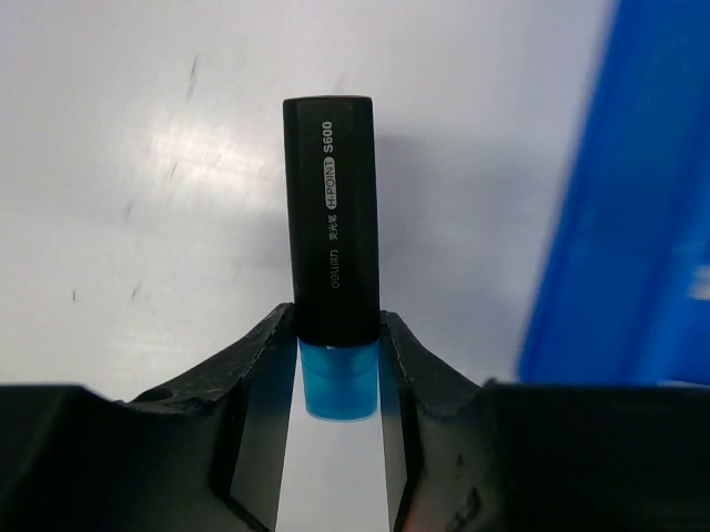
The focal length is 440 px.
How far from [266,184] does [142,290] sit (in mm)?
81

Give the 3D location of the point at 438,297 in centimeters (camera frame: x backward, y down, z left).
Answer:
(-22.9, 1.4, -4.4)

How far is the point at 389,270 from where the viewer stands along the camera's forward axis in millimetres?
224

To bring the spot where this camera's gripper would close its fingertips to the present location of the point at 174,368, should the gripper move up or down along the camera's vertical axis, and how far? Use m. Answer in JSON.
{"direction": "down", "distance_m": 0.034}

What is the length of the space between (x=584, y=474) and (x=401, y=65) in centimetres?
20.9

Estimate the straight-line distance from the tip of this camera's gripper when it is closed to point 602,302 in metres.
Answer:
0.105

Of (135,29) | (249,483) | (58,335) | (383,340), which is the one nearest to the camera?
(249,483)

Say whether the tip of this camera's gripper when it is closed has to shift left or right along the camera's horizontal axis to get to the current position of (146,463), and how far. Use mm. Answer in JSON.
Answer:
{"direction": "left", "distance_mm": 18}

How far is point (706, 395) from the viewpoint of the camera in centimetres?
3.5

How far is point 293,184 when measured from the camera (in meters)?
0.125

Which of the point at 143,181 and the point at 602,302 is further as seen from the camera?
the point at 143,181

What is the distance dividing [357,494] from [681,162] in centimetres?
22.0

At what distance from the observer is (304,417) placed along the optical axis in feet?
0.765

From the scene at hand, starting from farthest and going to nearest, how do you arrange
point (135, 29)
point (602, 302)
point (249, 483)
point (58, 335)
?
1. point (58, 335)
2. point (135, 29)
3. point (602, 302)
4. point (249, 483)

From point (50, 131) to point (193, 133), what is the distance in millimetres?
64

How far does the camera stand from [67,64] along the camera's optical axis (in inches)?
7.56

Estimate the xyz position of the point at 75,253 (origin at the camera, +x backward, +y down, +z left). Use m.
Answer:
(-0.206, -0.008, 0.133)

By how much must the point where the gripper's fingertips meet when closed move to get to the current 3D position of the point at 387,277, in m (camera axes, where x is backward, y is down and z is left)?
(-0.075, -0.013, -0.023)

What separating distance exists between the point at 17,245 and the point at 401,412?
0.695ft

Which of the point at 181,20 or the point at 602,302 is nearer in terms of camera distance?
the point at 602,302

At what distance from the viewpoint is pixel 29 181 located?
0.652 ft

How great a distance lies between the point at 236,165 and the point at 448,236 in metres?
0.111

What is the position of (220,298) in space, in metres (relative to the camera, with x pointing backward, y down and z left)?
(-0.217, 0.014, 0.067)

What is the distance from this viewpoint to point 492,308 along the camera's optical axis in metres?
0.233

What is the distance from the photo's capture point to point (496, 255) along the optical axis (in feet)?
0.748

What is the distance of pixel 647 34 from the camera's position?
16.6 cm

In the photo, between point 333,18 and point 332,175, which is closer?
point 332,175
